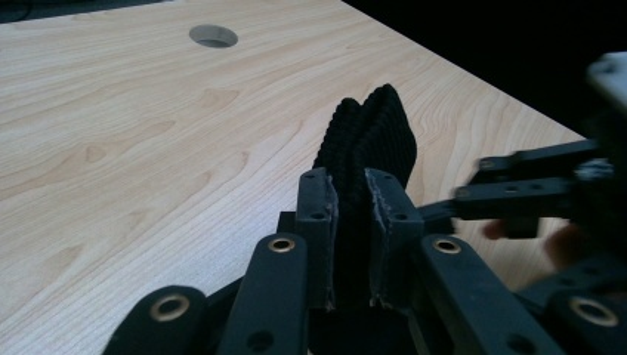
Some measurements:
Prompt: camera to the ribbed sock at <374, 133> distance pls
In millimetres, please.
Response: It's roughly 130 millimetres from the lens.

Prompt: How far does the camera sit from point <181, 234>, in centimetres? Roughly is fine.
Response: It's about 19 centimetres away.

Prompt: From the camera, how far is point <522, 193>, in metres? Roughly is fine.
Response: That's 0.16 metres.

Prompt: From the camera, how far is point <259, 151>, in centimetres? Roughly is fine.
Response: It's about 24 centimetres away.

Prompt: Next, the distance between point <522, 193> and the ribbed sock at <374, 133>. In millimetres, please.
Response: My estimate is 85 millimetres.

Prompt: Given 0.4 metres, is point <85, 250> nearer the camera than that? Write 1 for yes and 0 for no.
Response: 1

